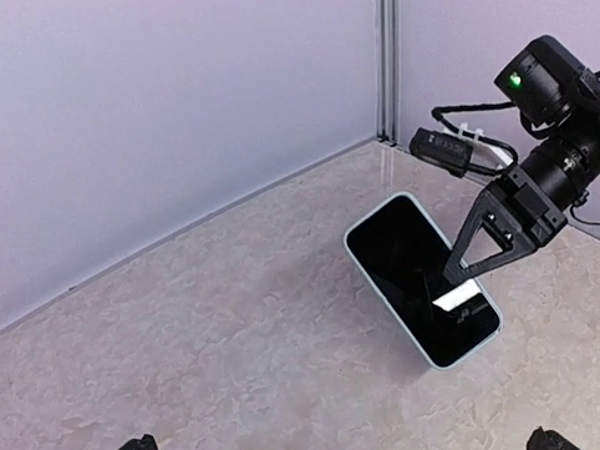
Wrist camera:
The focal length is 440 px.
depth of pixel (215, 90)
Measure in cm. Spell it out.
Sixty-one centimetres.
Pixel (304, 36) or pixel (530, 116): which one is farther away from the camera?
Pixel (304, 36).
Kindly provide the distance between pixel (431, 99) and pixel (530, 116). Measure in cm. Spell it out.
Forty-five centimetres.
For pixel (431, 99) and pixel (32, 176), whose distance to the camera is larger?
Pixel (431, 99).
Camera-to-pixel (98, 134) range, in cm? Spell it out.
Fifty-three centimetres.
At what distance from the camera does pixel (532, 357) appear, in cm? Spell it out.
Thirty-nine centimetres.
